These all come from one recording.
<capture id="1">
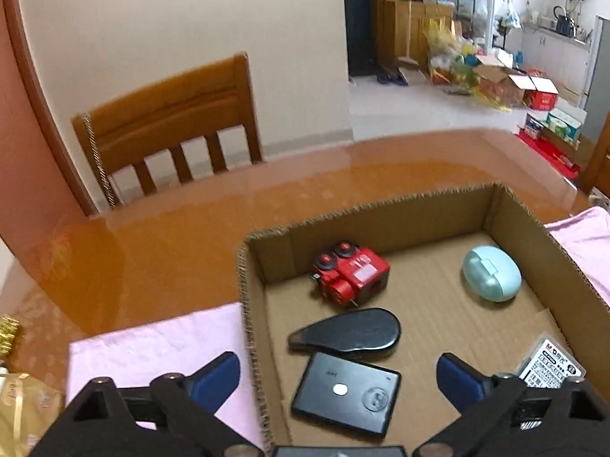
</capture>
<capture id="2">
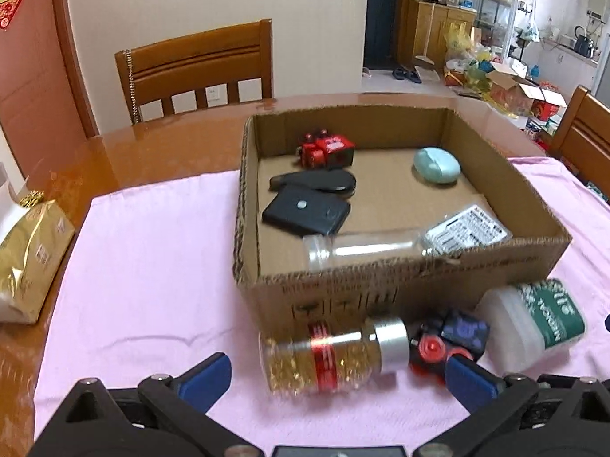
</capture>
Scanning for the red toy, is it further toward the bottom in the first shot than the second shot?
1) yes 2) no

1

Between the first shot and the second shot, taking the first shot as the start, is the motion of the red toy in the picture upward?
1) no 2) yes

2

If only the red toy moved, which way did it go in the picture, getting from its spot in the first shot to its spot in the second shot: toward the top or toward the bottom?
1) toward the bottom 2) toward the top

2

